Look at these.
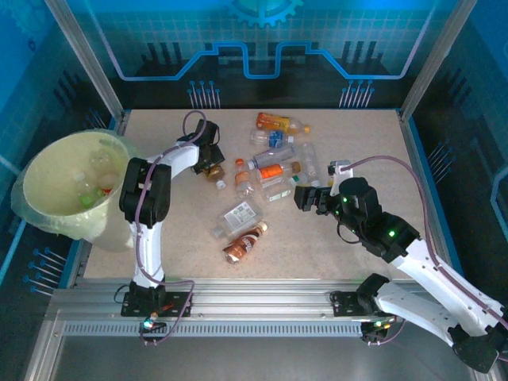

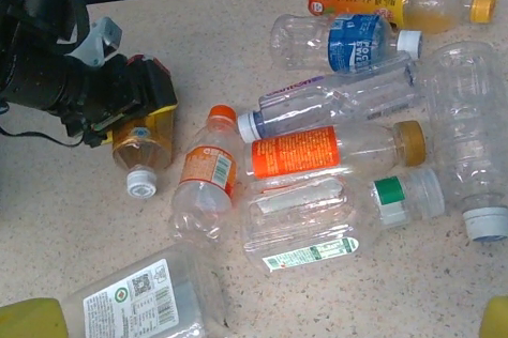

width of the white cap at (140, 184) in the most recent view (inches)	1.2
